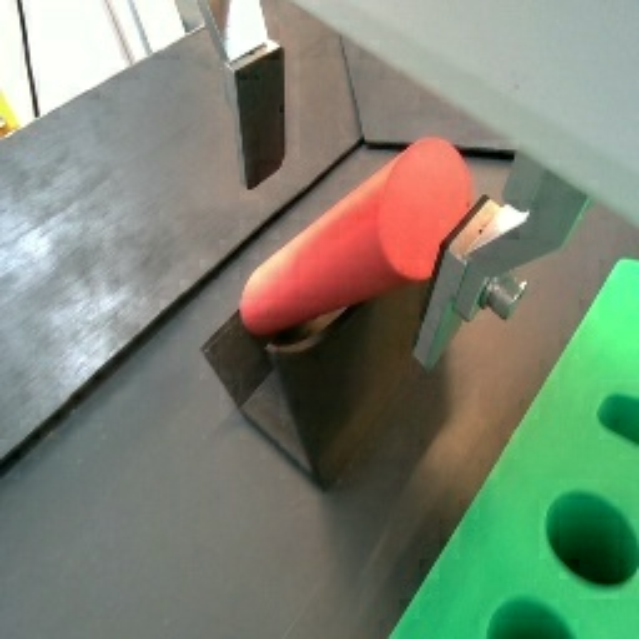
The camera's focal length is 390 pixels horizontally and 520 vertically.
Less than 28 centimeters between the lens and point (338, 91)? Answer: Nope
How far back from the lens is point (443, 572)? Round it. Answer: Around 12 centimeters.
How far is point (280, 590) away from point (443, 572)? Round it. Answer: Best guess: 9 centimeters.
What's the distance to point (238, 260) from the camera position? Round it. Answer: I'd say 40 centimeters.
